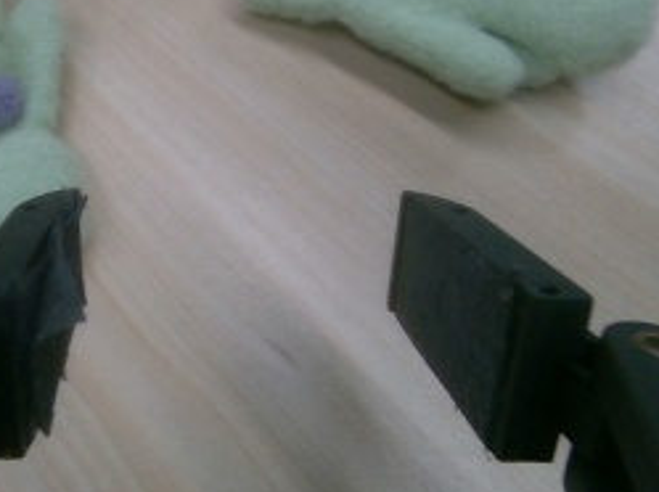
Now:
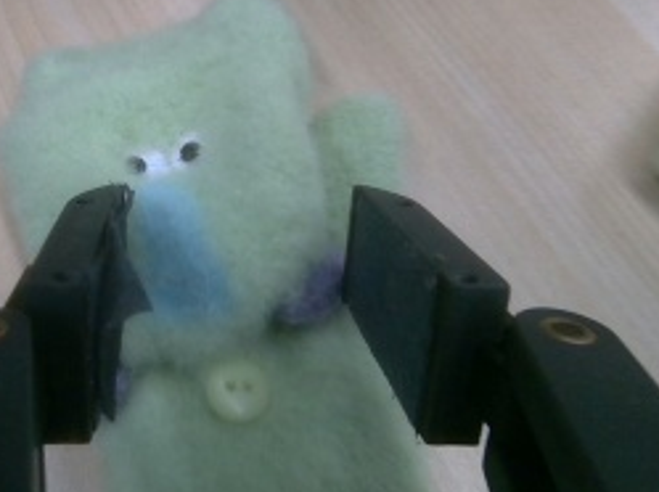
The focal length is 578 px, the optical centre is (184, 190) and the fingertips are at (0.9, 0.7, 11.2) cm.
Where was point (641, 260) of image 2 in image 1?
[238, 58]
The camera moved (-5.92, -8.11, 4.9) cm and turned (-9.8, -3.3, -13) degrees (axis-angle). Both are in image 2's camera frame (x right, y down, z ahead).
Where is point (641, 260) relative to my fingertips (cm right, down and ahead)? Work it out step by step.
In image 1: (238, 58)
Lens distortion: small
With the camera's turn undone = (238, 58) rotated by (9.8, 3.3, 13) degrees = (317, -31)
Shift in x = 317 − 641 = -324 px
Pixels from centre = 317 − 184 = 133 px
Depth = (focal length × move right − pixels from centre × move ahead) ÷ shift = (578 × (-5.92) − 133 × 4.9) ÷ (-324) = (-3421.76 − 651.7) ÷ (-324) = -4073.46 ÷ (-324) = 12.6 cm
Right of the camera ≈ 10.1 cm
Down from the camera ≈ 1.6 cm
Offset = (right, down, depth) − fingertips = (10.1, 1.6, 12.6) − (0.9, 0.7, 11.2) = (9.2, 0.9, 1.4) cm
If I closed now, would that point be between the fingertips? no
